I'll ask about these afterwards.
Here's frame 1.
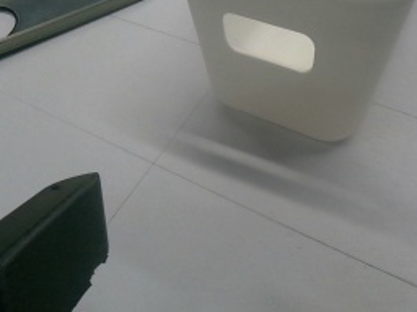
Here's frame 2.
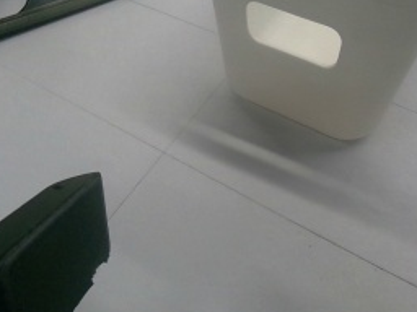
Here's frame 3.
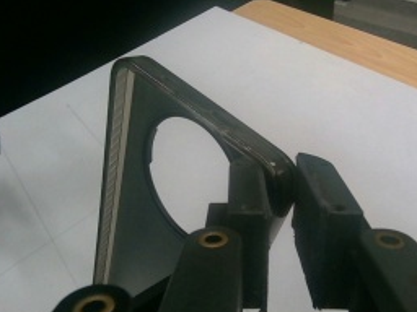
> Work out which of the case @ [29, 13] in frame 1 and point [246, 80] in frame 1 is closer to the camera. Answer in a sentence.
Of the case @ [29, 13] in frame 1 and point [246, 80] in frame 1, the one in front from the camera's view is point [246, 80] in frame 1.
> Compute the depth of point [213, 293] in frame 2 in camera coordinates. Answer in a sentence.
As far as I can tell, point [213, 293] in frame 2 is 6.1 inches from the camera.
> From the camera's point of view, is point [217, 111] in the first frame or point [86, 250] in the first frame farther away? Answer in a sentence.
Seen from the camera, of point [86, 250] in the first frame and point [217, 111] in the first frame the further one is point [217, 111] in the first frame.
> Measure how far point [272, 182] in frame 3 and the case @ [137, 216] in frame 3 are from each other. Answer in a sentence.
The straight-line distance between point [272, 182] in frame 3 and the case @ [137, 216] in frame 3 is 3.2 inches.
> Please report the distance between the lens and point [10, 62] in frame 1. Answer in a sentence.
The z-distance from the camera to point [10, 62] in frame 1 is 10.3 inches.
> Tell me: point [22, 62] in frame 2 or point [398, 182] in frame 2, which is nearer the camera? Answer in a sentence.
Between point [22, 62] in frame 2 and point [398, 182] in frame 2, the one more in the foreground is point [398, 182] in frame 2.
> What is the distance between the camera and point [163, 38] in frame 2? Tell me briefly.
The depth of point [163, 38] in frame 2 is 9.6 inches.
